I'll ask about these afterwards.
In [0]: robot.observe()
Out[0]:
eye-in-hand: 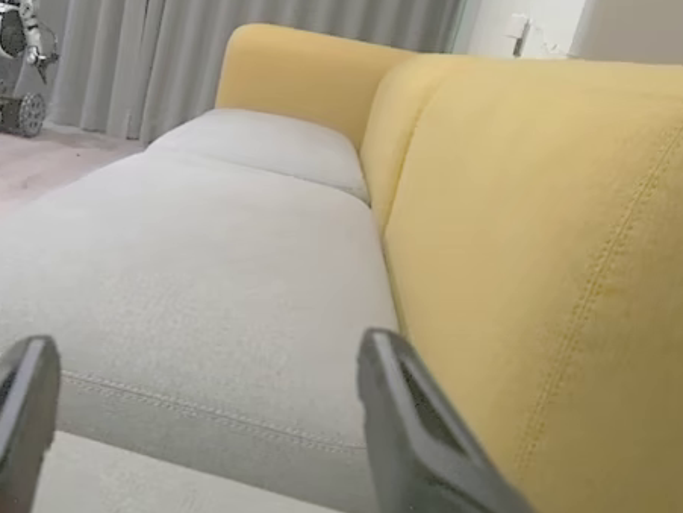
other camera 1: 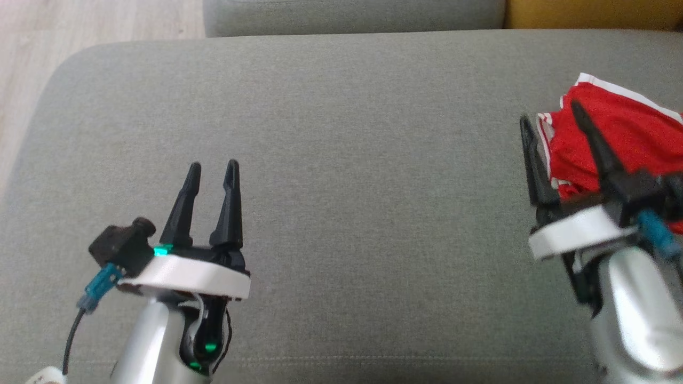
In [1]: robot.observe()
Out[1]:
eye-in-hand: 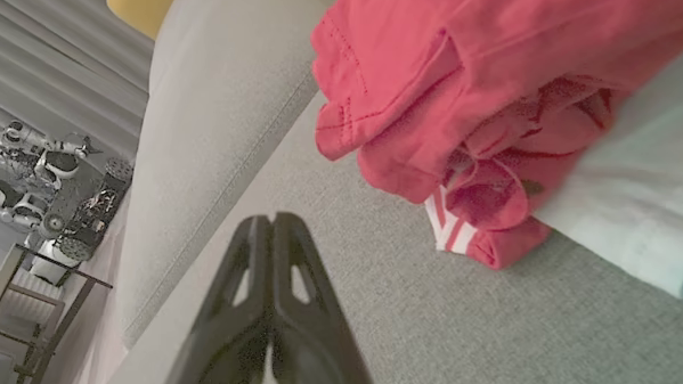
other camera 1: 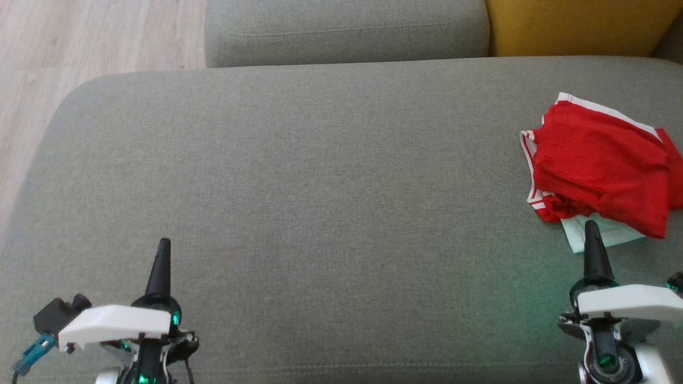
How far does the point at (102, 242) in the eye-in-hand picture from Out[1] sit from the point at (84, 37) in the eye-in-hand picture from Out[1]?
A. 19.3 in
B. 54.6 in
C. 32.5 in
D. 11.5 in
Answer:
B
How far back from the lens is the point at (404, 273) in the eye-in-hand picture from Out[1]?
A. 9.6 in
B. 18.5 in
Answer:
A
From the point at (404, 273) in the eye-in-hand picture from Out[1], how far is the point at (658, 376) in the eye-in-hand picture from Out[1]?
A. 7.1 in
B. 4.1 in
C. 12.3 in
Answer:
B
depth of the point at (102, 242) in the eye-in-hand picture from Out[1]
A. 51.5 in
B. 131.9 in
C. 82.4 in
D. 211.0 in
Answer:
B
